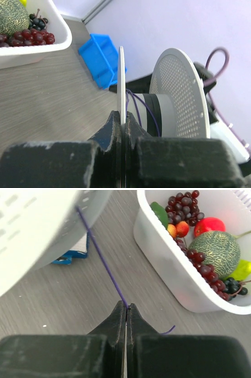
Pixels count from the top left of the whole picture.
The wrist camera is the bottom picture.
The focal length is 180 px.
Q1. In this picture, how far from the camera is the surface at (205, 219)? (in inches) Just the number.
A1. 18.5

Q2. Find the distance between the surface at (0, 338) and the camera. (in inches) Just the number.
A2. 13.2

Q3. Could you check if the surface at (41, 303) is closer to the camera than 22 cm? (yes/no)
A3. No

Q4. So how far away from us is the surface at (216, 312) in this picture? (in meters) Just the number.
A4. 0.457

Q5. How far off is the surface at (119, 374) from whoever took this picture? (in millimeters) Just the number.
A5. 67

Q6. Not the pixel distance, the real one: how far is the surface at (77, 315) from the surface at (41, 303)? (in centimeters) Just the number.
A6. 7.9

